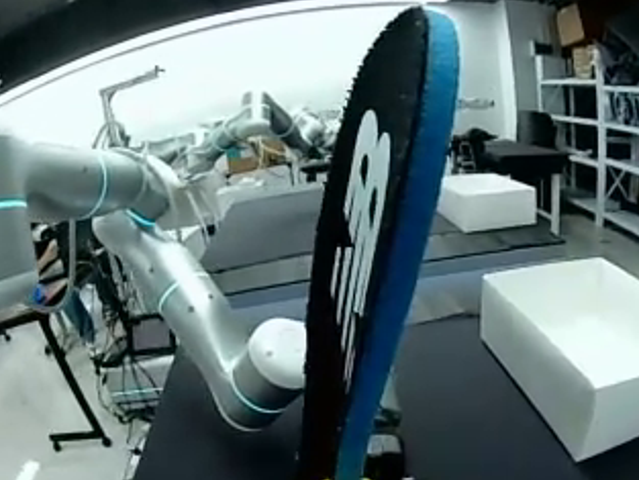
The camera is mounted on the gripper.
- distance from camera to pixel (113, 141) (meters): 1.71
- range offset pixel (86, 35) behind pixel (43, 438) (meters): 2.21
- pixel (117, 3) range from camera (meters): 3.99
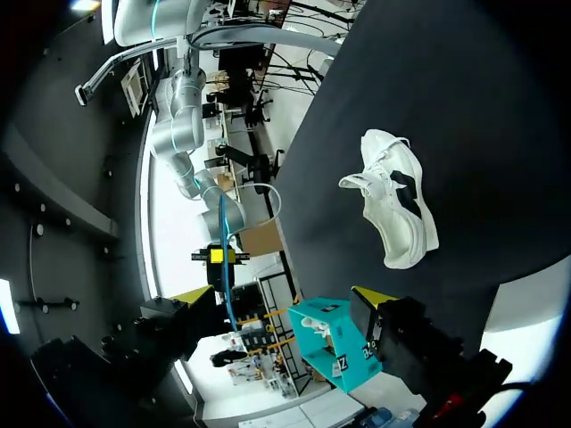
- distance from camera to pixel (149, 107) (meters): 3.23
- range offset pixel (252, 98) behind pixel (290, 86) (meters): 0.79
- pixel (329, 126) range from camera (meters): 0.52
